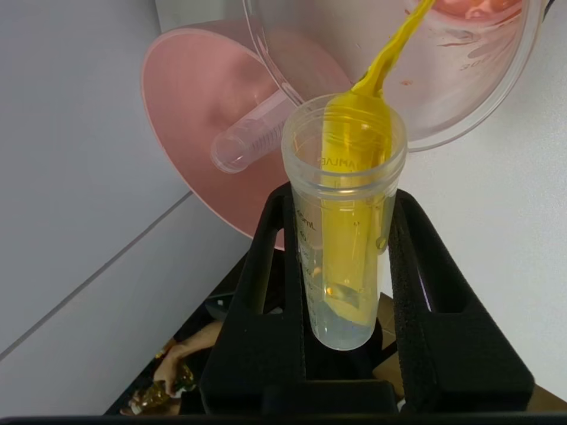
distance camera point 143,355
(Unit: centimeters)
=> Its depth is about 63.8 cm.
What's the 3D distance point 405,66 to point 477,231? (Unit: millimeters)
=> Approximately 123 mm.
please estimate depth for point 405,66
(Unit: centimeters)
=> Depth: 21.1 cm.
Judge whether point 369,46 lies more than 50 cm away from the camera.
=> no
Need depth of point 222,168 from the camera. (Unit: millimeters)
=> Close to 278 mm.
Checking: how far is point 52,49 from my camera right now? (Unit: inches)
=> That's 9.8 in.
